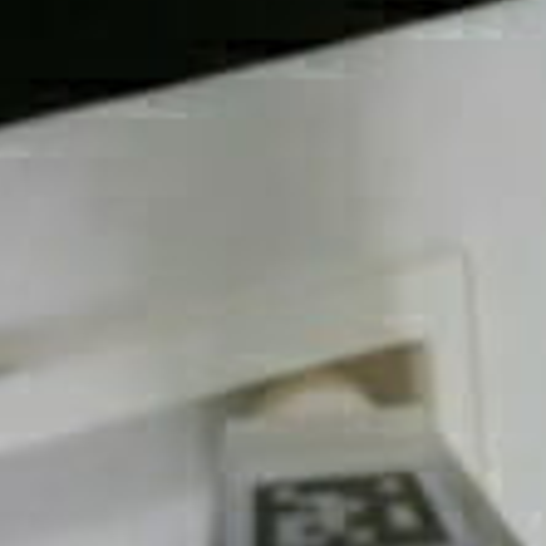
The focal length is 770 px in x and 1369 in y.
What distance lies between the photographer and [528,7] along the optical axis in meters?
0.114

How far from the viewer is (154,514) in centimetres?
14.8

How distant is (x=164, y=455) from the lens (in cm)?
14.8

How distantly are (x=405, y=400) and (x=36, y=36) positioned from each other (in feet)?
0.249

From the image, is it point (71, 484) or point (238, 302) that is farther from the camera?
point (71, 484)

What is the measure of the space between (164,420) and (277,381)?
0.100 ft

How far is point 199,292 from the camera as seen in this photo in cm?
11.7

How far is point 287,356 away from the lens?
11.9cm

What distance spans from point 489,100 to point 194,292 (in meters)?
0.047

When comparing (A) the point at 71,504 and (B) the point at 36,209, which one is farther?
(A) the point at 71,504

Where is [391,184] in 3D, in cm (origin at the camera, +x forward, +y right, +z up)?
(11.6, 1.8, 0.7)

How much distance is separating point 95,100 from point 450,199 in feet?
0.217

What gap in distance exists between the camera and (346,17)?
0.143 m

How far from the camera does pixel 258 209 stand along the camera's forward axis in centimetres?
11.6

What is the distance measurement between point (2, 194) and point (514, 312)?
77 mm

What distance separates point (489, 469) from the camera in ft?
0.390

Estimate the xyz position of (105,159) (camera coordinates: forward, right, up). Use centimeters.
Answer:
(11.6, -2.4, 0.9)

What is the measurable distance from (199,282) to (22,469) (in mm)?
51

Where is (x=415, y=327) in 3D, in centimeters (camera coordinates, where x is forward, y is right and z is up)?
(11.8, 2.2, -0.5)

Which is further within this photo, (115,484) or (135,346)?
(115,484)

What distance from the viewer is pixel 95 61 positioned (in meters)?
0.144
